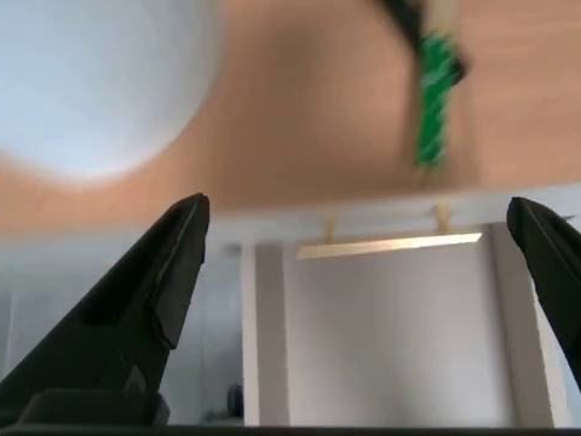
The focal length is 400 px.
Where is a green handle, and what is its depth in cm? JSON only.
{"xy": [433, 109], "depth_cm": 20.5}
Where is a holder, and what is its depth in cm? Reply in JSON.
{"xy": [80, 84], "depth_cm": 17.5}
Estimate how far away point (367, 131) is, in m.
0.21
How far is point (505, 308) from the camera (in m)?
0.55
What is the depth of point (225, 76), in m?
0.23
